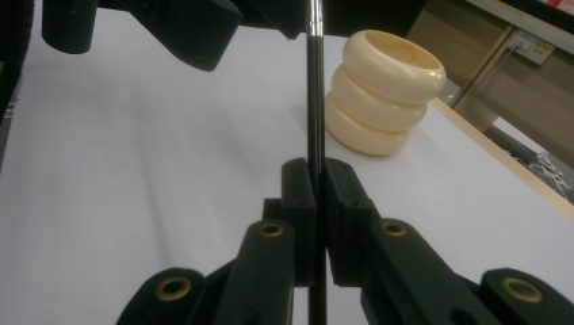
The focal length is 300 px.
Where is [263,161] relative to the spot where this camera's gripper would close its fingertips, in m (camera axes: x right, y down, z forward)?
(-0.029, -0.007, 0.148)

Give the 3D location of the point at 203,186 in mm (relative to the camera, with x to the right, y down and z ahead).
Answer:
(-63, 18, 224)

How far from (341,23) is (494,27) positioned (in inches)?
30.31

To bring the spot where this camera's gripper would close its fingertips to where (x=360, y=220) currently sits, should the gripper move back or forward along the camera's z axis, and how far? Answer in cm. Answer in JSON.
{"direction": "back", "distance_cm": 4.4}

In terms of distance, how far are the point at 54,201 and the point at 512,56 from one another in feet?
5.028

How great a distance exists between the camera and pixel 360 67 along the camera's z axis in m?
0.260

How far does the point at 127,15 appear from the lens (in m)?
0.382

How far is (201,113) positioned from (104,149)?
0.091 m

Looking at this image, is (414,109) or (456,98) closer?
(414,109)

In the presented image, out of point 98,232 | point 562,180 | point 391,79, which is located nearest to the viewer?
point 98,232

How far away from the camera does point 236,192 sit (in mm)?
228

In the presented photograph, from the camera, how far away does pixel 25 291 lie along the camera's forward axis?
0.147 metres

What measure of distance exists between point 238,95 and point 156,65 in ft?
0.315

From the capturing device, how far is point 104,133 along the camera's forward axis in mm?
234

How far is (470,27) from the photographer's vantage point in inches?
50.66

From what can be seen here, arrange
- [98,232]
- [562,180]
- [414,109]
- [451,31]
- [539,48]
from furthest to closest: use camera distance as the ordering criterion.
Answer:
[562,180] > [451,31] > [539,48] > [414,109] > [98,232]

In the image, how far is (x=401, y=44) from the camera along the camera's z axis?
1.022ft

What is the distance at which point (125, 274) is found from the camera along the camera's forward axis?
0.166 metres

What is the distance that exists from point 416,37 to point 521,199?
1.399 m

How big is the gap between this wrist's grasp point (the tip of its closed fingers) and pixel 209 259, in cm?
10.8

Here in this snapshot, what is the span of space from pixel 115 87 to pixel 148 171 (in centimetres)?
11.2

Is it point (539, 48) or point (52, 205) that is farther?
point (539, 48)

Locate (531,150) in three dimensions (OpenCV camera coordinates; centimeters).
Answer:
(148.3, -6.9, 176.8)

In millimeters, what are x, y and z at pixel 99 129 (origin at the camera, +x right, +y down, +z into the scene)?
(-150, -27, 235)

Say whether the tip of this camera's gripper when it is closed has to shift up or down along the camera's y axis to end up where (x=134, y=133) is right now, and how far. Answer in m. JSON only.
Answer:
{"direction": "up", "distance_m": 0.031}

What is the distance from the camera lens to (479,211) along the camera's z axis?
29.4cm

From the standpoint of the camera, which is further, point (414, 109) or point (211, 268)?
point (414, 109)
